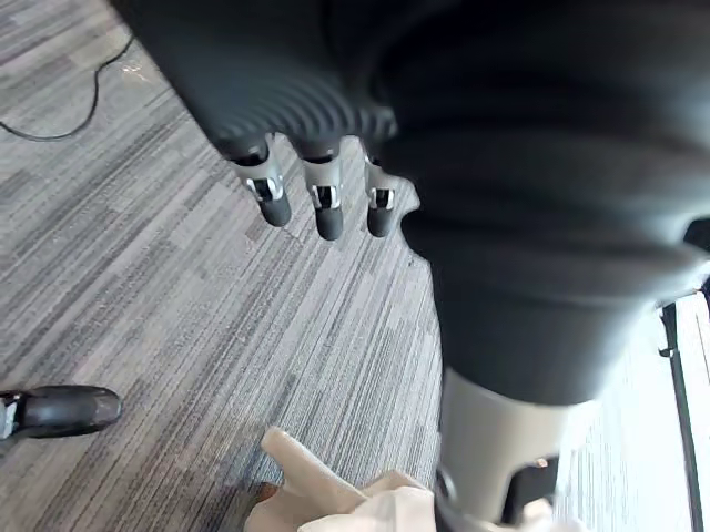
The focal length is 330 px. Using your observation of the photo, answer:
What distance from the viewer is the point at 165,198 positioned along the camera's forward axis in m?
0.614

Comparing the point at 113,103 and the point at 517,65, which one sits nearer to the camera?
the point at 517,65

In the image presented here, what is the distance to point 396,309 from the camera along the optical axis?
855 mm

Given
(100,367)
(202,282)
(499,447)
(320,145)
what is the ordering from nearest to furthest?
(499,447)
(320,145)
(100,367)
(202,282)

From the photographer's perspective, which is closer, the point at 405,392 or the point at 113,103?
the point at 113,103

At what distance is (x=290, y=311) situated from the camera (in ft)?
2.246

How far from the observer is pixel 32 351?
1.491 ft

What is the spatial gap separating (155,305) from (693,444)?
2.387 metres

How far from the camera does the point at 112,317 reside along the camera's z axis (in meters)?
0.515

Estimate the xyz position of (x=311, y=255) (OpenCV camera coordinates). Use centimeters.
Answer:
(-12.2, -4.9, 75.7)

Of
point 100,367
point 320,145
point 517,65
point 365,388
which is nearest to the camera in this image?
point 517,65

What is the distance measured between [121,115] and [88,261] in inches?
11.34

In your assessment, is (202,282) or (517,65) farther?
(202,282)

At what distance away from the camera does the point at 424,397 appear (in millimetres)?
819

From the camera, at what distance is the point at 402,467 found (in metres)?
0.724

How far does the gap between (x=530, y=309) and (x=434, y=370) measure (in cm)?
85.6

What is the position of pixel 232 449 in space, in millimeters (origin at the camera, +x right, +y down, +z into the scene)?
(-217, 282, 551)

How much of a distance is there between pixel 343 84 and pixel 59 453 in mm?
611

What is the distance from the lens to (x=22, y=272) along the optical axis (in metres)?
0.473

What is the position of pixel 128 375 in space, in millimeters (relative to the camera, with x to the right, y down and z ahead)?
(-356, 147, 504)

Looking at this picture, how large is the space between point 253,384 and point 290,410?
8.6 centimetres

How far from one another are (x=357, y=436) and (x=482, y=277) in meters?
0.712

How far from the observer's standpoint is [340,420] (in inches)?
26.50
